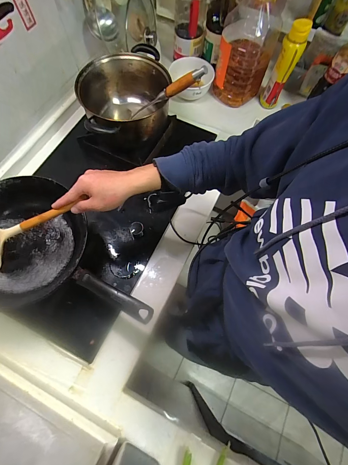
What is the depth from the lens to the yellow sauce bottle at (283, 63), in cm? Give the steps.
Edge pixels: (305, 18), (268, 109)
True size parallel to the image plane ~ 32.6 cm
Size in pixels = sqrt((305 - 268)**2 + (109 - 18)**2) = 98 px
Focal length ~ 240 px
Distance = focal length * true size / size in pixels = 240 * 32.6 / 98 = 79.8 cm
